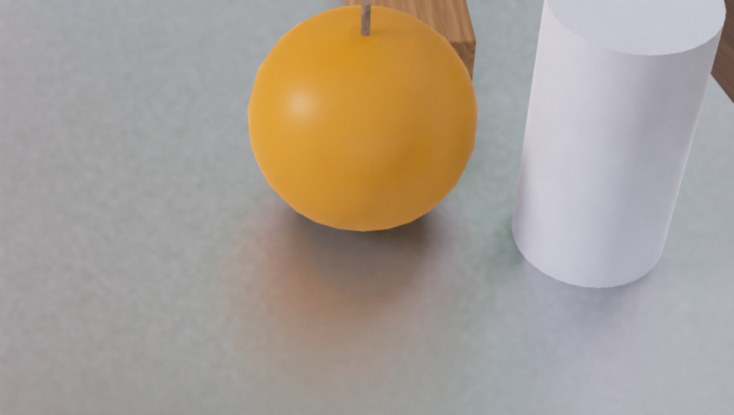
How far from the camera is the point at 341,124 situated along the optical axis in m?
0.331

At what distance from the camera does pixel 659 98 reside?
0.311 m

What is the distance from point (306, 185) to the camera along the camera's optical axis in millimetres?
341

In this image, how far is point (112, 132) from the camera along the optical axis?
39.9 centimetres

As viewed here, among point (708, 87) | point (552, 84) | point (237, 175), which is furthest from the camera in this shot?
point (708, 87)

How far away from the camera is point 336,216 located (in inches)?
13.66

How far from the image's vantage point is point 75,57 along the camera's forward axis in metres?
0.425

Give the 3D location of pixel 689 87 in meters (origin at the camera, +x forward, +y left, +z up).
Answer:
(0.313, -0.078, 0.029)

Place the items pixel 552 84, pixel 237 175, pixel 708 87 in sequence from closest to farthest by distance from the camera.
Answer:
pixel 552 84 → pixel 237 175 → pixel 708 87

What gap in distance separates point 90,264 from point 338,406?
84mm

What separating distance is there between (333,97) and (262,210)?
0.058 metres

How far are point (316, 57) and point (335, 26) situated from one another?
0.041 ft

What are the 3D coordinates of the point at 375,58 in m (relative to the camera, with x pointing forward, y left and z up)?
(0.335, -0.002, 0.039)

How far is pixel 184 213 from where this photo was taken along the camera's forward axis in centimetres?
37.5

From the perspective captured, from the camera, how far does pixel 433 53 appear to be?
13.50 inches

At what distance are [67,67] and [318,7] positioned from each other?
0.291ft

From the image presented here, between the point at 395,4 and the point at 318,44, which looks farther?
the point at 395,4

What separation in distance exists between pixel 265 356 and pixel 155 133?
0.313 ft

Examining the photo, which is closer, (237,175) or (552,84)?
(552,84)

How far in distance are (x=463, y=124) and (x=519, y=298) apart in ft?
0.167

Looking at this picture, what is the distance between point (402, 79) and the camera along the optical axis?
0.334 m

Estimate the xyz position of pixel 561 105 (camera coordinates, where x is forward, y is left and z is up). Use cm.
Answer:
(32.2, -4.8, 2.6)

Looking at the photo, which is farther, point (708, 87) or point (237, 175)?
point (708, 87)
